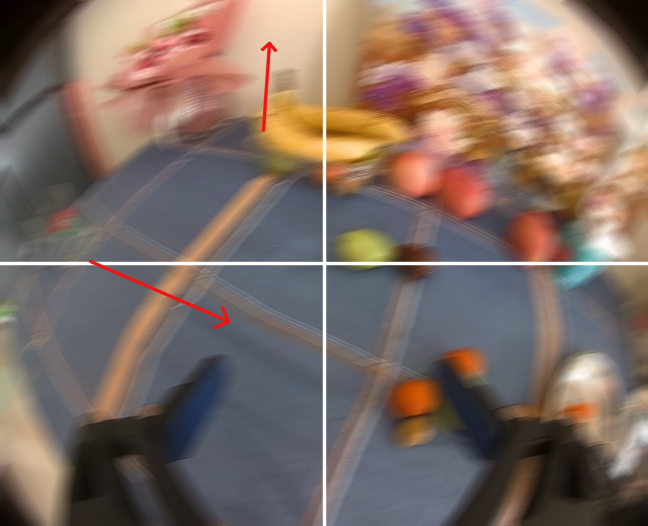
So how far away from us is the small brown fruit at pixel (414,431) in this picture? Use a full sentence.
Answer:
Looking through the camera, the small brown fruit at pixel (414,431) is about 15.9 centimetres away.
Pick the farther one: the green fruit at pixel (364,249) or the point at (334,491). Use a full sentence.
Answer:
Between the green fruit at pixel (364,249) and the point at (334,491), the one lying at greater depth is the green fruit at pixel (364,249).
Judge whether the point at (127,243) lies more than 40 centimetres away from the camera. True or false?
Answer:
false
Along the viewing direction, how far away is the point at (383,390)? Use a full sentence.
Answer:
Looking through the camera, the point at (383,390) is about 19.2 centimetres away.
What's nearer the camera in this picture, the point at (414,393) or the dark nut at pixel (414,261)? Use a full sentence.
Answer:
Of the point at (414,393) and the dark nut at pixel (414,261), the lower depth value goes to the point at (414,393).
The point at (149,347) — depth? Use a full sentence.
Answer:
The point at (149,347) has a depth from the camera of 19.1 centimetres.
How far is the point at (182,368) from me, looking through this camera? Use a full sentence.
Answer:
Looking through the camera, the point at (182,368) is about 18.6 centimetres away.
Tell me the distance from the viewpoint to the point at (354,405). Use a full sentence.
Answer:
From the lens, the point at (354,405) is about 18.5 centimetres away.
